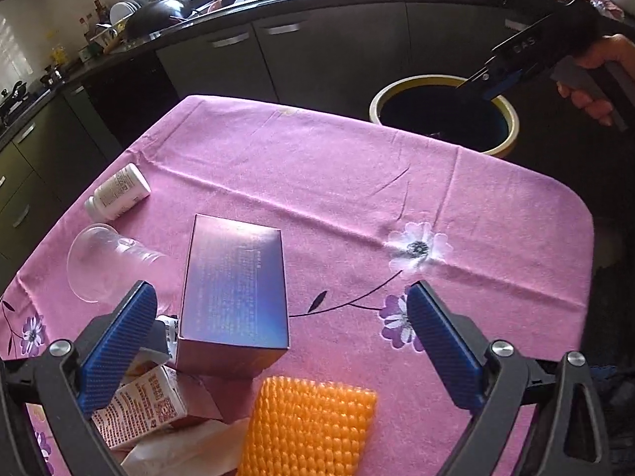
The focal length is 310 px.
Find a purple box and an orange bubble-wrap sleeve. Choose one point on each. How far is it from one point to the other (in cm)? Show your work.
Purple box: pixel (234, 297), depth ≈ 14.5 cm
Orange bubble-wrap sleeve: pixel (304, 446), depth ≈ 12.4 cm
Difference across the image ≈ 9.1 cm
Depth difference = 14.5 - 12.4 = 2.1 cm
Total distance = sqrt(difference across the image^2 + depth difference^2) = sqrt(9.1^2 + 2.1^2) = 9.3 cm
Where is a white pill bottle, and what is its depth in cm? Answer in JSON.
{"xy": [118, 193], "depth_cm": 32.8}
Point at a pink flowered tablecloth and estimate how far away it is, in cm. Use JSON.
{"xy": [334, 183], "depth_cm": 28.6}
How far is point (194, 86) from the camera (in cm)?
96.9
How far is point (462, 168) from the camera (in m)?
0.252
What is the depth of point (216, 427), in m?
0.138
